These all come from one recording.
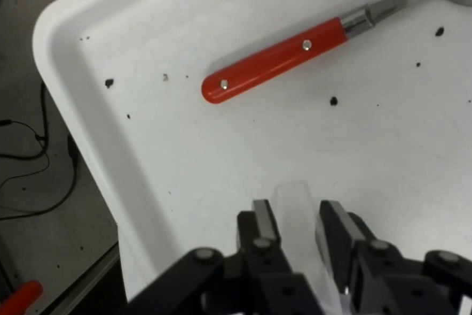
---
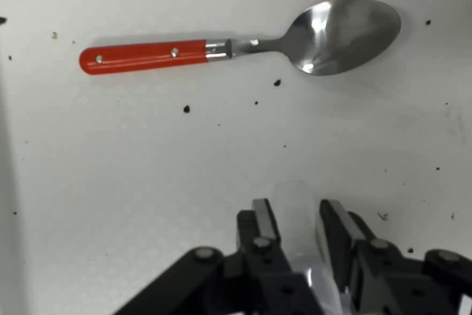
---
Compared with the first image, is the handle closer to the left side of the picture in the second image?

yes

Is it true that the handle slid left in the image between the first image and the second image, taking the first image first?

yes

